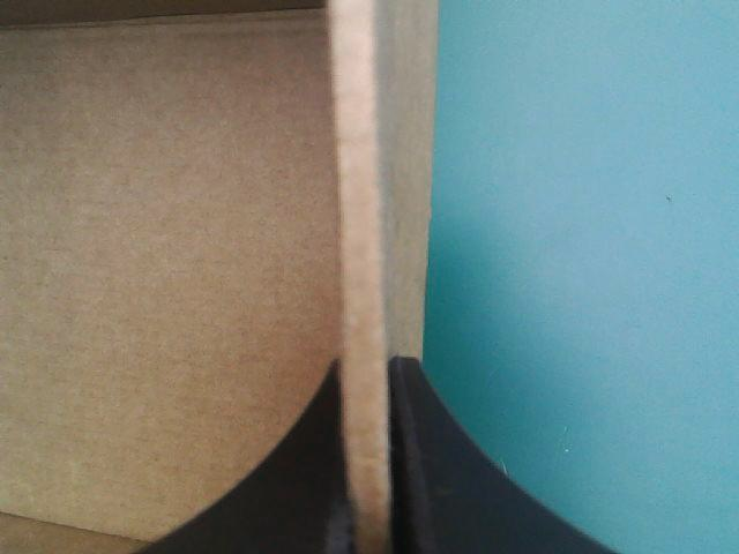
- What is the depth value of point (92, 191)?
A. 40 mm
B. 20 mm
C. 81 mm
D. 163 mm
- D
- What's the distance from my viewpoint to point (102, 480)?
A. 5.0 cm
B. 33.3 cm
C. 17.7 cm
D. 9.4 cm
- C
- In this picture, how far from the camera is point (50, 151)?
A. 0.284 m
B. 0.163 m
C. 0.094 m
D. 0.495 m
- B
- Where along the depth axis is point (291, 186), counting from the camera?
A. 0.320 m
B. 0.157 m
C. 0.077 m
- B
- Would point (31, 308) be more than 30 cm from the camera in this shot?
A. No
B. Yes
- A
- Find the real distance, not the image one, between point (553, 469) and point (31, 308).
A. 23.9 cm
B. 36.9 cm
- A
